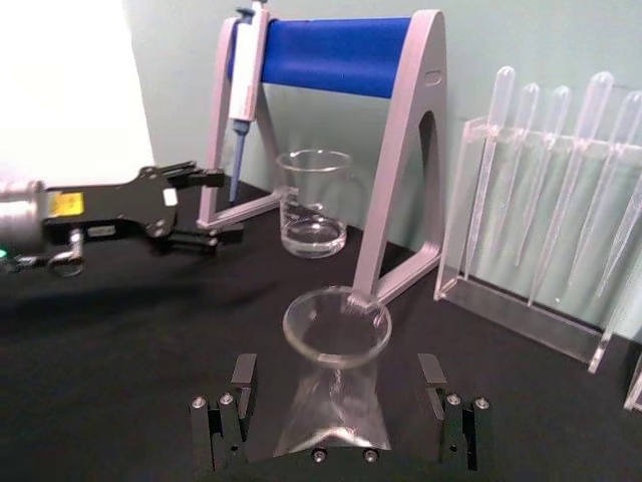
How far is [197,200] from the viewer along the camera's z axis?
26.48 inches

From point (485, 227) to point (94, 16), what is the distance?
0.92 meters

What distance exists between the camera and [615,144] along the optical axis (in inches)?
11.56

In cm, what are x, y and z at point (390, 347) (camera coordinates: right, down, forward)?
(6.6, 9.8, 36.2)

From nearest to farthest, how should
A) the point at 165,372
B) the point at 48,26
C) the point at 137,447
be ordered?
the point at 137,447 < the point at 165,372 < the point at 48,26

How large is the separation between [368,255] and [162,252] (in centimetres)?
18.6

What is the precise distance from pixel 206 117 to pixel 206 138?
44 mm

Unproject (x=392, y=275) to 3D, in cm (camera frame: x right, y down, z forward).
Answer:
(8.3, 3.8, 44.1)

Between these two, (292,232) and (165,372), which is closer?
(165,372)

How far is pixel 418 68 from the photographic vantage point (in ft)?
1.07

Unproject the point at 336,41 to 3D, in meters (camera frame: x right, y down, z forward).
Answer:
(0.018, -0.196, 0.386)

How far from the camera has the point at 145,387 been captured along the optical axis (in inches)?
12.50

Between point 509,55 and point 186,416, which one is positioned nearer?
point 186,416

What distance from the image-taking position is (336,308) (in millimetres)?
188

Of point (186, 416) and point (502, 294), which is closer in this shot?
point (186, 416)

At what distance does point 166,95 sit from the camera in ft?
2.89

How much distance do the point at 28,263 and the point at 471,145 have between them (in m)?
0.40

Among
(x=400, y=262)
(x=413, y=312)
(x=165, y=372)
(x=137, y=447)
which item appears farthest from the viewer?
(x=400, y=262)

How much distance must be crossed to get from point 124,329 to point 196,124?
563 millimetres

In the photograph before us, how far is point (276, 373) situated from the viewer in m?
0.33

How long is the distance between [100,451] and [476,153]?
38.3 centimetres

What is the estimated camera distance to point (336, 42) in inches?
15.21

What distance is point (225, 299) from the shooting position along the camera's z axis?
42.2cm
